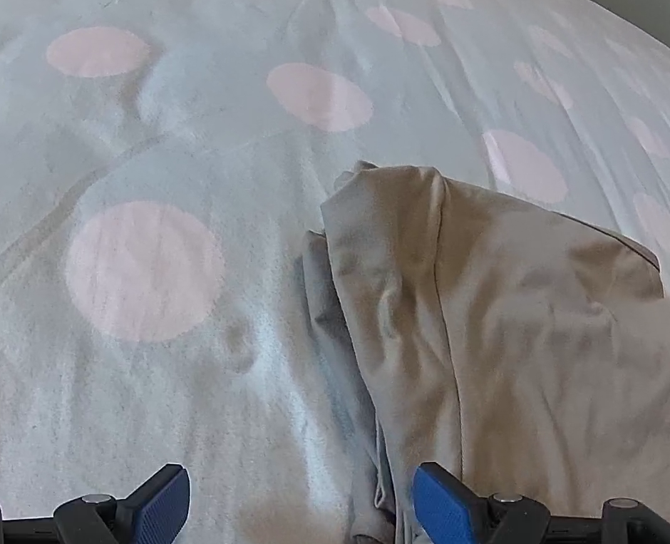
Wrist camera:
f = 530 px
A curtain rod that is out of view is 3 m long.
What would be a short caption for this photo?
Open gripper over folded fabric on spotted cloth
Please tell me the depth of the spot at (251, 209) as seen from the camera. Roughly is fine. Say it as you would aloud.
Two hundred fifty-eight millimetres.
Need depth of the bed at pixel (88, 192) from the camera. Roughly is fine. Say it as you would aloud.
Two hundred thirty-eight millimetres.
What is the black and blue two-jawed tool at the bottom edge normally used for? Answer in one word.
Grasping
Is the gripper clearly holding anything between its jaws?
No, the jaws are open and nothing is clearly held between them.
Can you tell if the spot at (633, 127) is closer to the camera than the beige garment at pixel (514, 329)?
No.
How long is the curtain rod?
The curtain rod is 3 m long.
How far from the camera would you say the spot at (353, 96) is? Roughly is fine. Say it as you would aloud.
Three hundred fifty-one millimetres.
